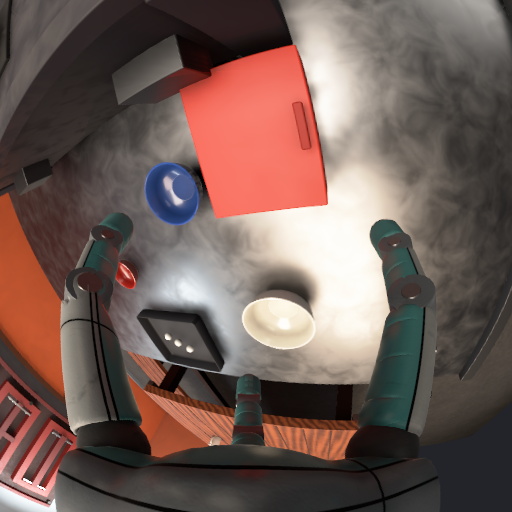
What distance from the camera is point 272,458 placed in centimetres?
2.3

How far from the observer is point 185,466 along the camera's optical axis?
21 mm

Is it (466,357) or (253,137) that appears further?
(466,357)

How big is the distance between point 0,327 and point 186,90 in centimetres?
356.7

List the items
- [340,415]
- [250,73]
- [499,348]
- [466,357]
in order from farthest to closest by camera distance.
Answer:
[499,348] > [340,415] > [466,357] > [250,73]

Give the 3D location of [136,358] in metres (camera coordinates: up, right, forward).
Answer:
(-0.943, -1.099, 1.848)

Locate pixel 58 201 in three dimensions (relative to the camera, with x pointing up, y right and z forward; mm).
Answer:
(151, -547, 484)

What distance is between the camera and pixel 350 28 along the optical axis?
18.1 centimetres

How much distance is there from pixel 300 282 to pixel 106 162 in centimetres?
44.0

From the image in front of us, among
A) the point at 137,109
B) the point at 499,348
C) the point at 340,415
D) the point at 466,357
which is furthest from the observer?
the point at 499,348

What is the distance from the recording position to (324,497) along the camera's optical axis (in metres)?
0.017

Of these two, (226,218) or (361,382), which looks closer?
(226,218)

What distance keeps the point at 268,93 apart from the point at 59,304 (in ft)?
12.468

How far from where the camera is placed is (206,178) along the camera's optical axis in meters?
0.271

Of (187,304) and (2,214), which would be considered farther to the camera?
(2,214)

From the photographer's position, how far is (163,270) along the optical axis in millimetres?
485

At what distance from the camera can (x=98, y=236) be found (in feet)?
0.281

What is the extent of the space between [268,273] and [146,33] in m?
0.380

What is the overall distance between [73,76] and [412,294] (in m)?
0.294

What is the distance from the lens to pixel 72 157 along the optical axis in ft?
1.297

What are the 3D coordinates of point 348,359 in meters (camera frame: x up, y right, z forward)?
(-0.237, 0.212, 0.479)

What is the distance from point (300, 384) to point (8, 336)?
3.638 meters

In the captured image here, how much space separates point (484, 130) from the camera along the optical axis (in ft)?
0.604
